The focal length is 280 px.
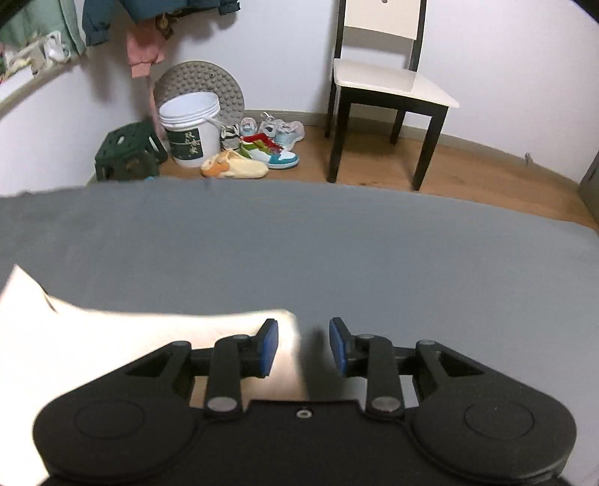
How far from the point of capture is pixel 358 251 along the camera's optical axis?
24.2 cm

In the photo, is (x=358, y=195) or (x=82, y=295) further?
(x=358, y=195)

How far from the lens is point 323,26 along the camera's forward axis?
0.89 m

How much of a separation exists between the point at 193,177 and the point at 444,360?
111.7 cm

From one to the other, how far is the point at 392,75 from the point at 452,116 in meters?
0.57

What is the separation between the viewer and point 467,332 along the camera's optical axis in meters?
0.20

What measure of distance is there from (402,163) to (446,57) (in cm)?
60.1

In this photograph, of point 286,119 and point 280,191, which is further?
point 286,119

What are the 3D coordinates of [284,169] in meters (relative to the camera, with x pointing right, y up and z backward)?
(-0.089, 0.365, -1.067)

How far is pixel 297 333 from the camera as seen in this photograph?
0.620 feet

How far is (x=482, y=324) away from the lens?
0.21 m

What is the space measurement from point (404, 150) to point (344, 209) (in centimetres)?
117.9

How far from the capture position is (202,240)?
0.778 feet

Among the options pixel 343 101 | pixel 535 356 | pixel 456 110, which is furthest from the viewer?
pixel 456 110

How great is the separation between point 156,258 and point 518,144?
187.9 centimetres

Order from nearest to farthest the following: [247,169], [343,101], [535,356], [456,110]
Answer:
[535,356] → [343,101] → [247,169] → [456,110]

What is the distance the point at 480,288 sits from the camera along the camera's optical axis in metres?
0.23

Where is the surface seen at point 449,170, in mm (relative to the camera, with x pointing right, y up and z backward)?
(703, 443, -1190)

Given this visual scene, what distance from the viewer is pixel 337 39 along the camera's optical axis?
0.84 m

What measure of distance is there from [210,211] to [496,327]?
29.4 centimetres

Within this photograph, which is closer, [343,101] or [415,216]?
[415,216]

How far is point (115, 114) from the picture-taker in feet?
3.09

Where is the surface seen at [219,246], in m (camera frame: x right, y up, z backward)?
(-0.077, 0.012, -0.234)
